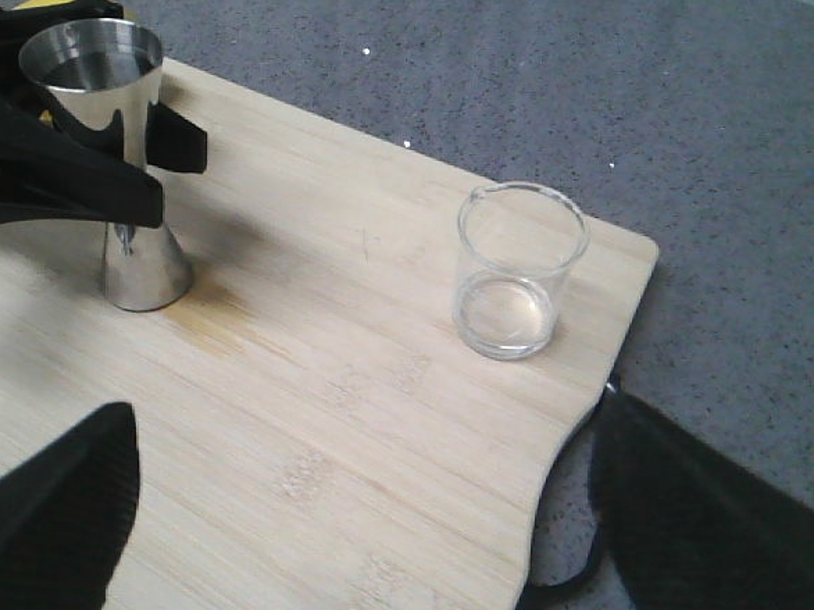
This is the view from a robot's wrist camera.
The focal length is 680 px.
What's the forward offset of the jigger from the fingertips along the tool axis? Give it in cm. Just the number. 15.9
side-to-side offset of the jigger from fingertips
Give it in cm. 9.9 to the left
How much should the hand move up or down, in its own frame, to line up with the jigger? Give it in cm. 4.9 up
